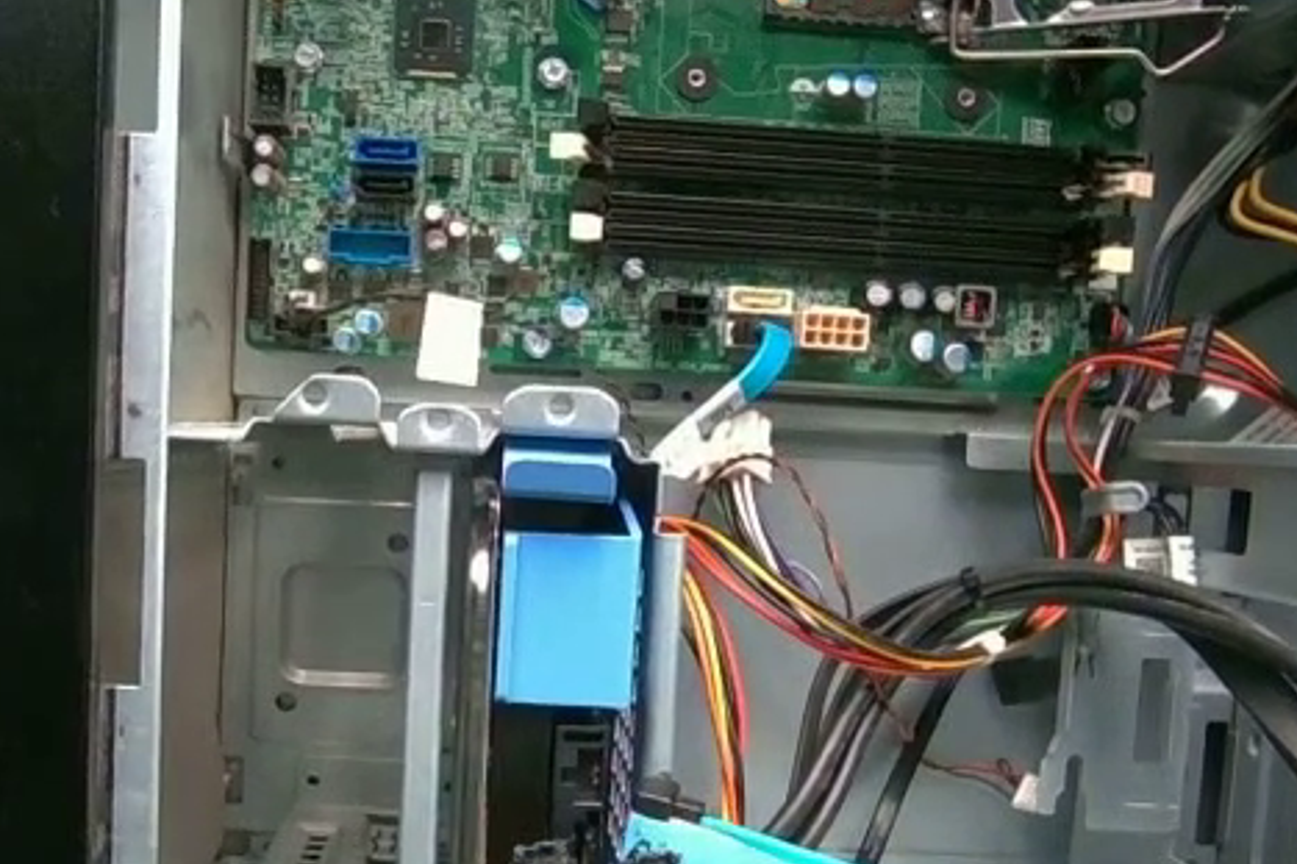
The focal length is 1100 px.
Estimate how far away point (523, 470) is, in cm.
15.9
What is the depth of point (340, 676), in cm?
32.2
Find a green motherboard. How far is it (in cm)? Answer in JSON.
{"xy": [601, 81], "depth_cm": 29.5}
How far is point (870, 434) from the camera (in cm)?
31.9
